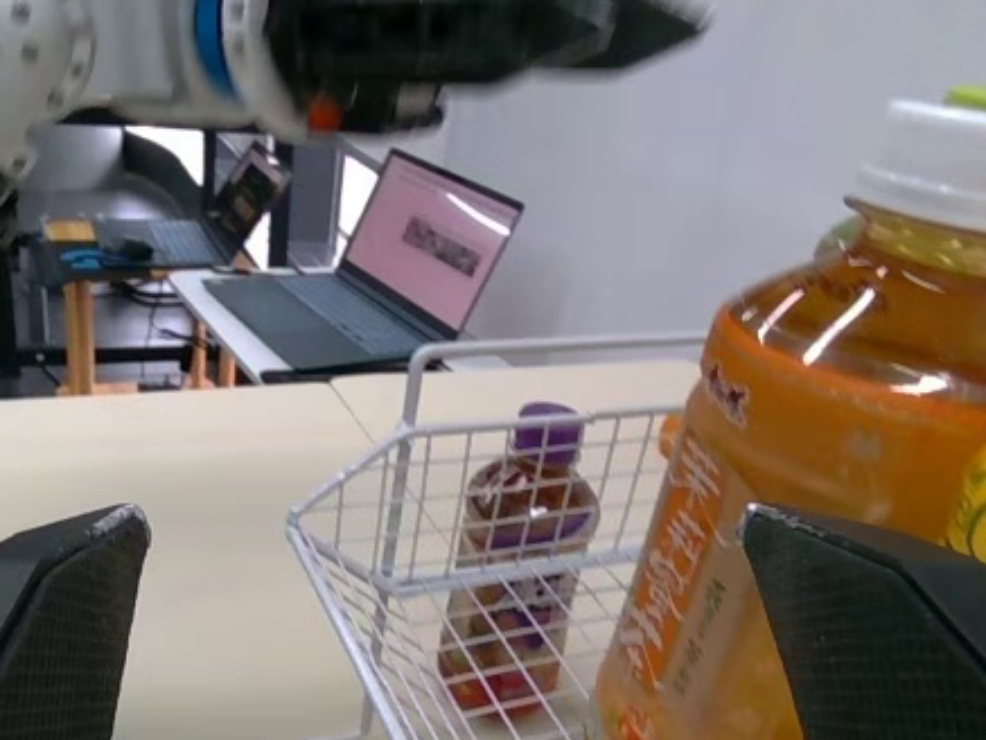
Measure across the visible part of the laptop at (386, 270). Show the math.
Real size ≈ 35.8 cm
Edge pixels: (274, 350), (496, 193)
Apparent size = √((496 − 274)² + (350 − 193)²) = 272 px
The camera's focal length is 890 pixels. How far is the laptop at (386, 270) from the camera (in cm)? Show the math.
Depth = focal length × real size / apparent size = 890 × 35.8 / 272 = 117.1 cm
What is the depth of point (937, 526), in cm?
14.3
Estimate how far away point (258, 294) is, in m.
1.24
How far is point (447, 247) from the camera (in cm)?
118.7
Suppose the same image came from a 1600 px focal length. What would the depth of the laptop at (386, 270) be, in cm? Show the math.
Depth = focal length × real size / apparent size = 1600 × 35.8 / 272 = 210.6 cm
